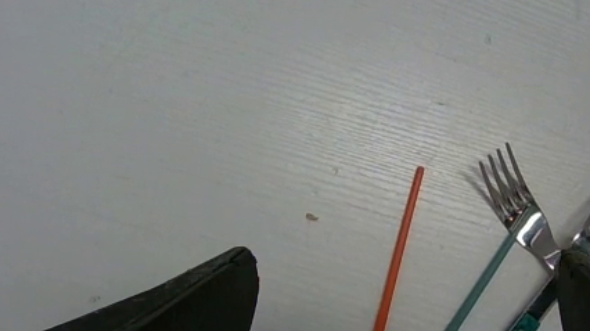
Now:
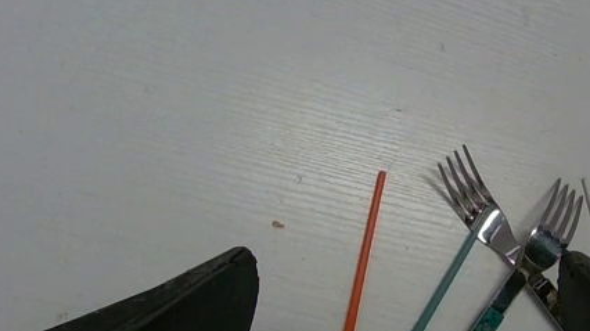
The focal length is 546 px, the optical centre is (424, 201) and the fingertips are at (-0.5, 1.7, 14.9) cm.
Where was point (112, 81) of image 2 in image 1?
[152, 64]
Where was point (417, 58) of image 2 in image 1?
[462, 50]
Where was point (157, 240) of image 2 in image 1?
[190, 227]
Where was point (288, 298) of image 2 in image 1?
[318, 293]
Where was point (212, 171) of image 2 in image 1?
[248, 159]
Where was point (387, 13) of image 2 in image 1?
[432, 1]
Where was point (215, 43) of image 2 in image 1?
[255, 28]
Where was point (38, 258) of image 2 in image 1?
[74, 241]
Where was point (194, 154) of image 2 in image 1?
[230, 141]
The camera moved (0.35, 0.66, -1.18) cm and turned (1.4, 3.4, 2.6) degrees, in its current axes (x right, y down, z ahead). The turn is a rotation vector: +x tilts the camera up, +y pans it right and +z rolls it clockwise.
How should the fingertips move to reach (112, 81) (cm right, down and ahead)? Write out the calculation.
Match in image 1: (152, 64)
Lens distortion: small
Corrected for the turn = (152, 64) rotated by (-1.4, -3.4, -2.6) degrees = (106, 87)
Disparity in x = 106 - 112 = -6 px, too small to triangulate
Depth ~ 30.3 cm
Right of the camera ~ -17.5 cm
Down from the camera ~ -6.8 cm
From the fingertips = (right, down, depth) - fingertips = (-17.5, -6.8, 30.3) - (-0.5, 1.7, 14.9) = (-17.0, -8.5, 15.4) cm
Would closing now pinch that exact spot? no
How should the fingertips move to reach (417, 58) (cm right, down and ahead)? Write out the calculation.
Match in image 1: (462, 50)
Lens distortion: small
Corrected for the turn = (462, 50) rotated by (-1.4, -3.4, -2.6) degrees = (423, 64)
Disparity in x = 423 - 417 = 6 px, too small to triangulate
Depth ~ 34.6 cm
Right of the camera = (x - centre x) * depth / focal length = (417 - 424) * 34.6 / 546 = -0.4 cm
Down from the camera = (y - centre y) * depth / focal length = (58 - 201) * 34.6 / 546 = -9.1 cm
From the fingertips = (right, down, depth) - fingertips = (-0.4, -9.1, 34.6) - (-0.5, 1.7, 14.9) = (0.1, -10.8, 19.7) cm
Would closing now pinch that exact spot? no
